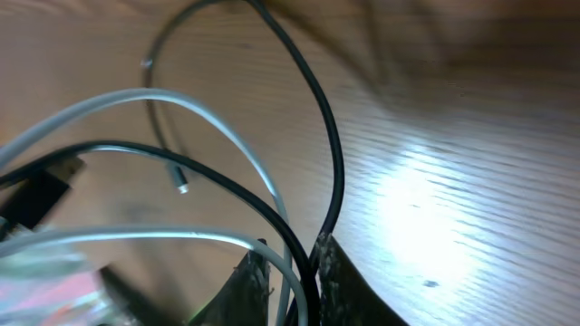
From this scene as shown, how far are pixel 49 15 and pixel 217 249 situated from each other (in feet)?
1.001

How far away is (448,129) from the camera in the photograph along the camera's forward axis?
121mm

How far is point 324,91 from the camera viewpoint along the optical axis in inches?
5.83

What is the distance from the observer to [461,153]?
12.1cm

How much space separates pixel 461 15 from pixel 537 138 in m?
0.052

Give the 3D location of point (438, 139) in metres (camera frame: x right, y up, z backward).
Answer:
(0.064, 0.010, -0.124)

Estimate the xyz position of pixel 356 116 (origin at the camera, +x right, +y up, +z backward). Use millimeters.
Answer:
(34, 22, -143)

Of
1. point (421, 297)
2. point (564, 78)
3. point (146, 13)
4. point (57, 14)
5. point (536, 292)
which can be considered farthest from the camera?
point (57, 14)

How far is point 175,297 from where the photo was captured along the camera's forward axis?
0.362 metres

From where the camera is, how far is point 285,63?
6.15 inches

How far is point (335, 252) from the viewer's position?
82mm

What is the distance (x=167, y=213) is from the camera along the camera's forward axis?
0.297m

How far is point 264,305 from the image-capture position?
0.068 m

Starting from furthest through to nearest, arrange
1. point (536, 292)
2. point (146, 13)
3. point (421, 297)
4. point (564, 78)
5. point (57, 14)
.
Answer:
point (57, 14)
point (146, 13)
point (421, 297)
point (536, 292)
point (564, 78)

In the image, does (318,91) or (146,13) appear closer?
(318,91)

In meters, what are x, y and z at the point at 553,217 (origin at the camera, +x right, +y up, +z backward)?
(0.100, -0.021, -0.109)

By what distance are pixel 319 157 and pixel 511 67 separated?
0.301 feet

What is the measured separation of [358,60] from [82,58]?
11.65 inches

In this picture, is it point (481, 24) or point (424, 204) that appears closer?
point (481, 24)

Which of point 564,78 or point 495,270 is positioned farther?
point 495,270

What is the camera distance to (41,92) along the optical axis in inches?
16.01

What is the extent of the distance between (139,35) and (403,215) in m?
0.227

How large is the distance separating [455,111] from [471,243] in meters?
0.060
